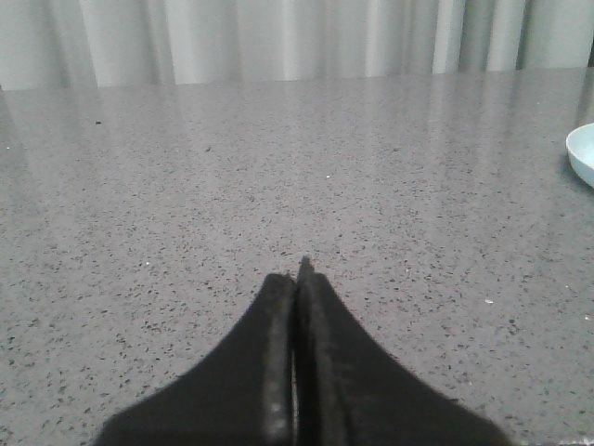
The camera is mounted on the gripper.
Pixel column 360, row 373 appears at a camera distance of 0.073 m.
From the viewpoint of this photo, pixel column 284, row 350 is 0.081 m away.
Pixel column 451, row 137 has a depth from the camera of 0.445 m.
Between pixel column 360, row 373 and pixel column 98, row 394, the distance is 0.155 m.
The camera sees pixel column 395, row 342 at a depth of 0.207 m.
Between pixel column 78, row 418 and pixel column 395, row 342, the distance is 0.134 m.
